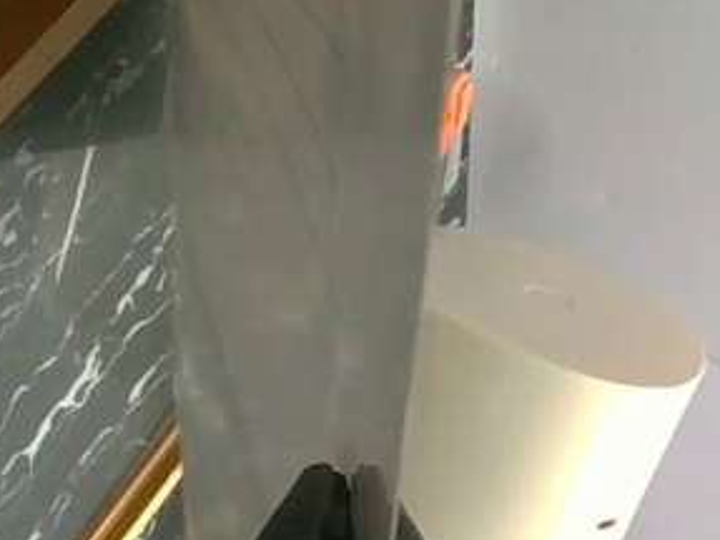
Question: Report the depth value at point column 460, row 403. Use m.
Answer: 0.693 m

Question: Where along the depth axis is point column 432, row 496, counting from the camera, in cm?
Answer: 71.8 cm

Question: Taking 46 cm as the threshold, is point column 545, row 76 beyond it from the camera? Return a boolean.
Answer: true

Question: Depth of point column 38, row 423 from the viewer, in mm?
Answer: 505 mm

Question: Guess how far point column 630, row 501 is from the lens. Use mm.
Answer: 741 mm

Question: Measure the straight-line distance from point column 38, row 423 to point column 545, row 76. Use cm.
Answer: 47.9 cm

